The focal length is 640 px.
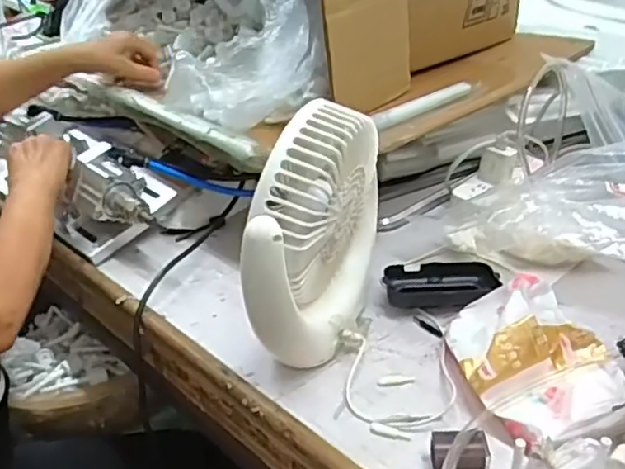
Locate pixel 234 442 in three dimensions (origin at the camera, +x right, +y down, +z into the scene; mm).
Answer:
(-69, 184, 569)

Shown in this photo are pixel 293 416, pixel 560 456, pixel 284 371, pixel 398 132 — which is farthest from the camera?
pixel 398 132

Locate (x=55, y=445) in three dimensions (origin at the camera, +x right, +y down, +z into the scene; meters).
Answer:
(-0.305, 0.250, 0.760)

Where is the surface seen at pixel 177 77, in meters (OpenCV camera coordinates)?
(-0.156, -0.182, 0.743)

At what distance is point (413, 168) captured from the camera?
0.89 metres

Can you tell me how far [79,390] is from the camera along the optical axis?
2.566 ft

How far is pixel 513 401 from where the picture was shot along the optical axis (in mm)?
485

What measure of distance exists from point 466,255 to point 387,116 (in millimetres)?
178

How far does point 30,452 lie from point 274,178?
0.50 m

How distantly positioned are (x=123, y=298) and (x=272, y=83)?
10.44 inches

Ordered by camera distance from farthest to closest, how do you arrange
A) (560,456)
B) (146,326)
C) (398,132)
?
(398,132) > (146,326) > (560,456)

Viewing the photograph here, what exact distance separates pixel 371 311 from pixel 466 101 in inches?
13.04

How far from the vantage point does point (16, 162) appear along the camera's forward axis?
71.1 centimetres

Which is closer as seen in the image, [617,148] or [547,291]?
[547,291]

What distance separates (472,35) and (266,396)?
655 mm

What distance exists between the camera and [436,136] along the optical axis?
89.7 centimetres

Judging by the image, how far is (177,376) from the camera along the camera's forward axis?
1.982 ft

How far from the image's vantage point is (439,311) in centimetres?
62.2

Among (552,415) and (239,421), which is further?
(239,421)

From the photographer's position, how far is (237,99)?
0.65m

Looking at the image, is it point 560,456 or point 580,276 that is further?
point 580,276

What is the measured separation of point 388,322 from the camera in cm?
61.6

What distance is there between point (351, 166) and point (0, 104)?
0.55m
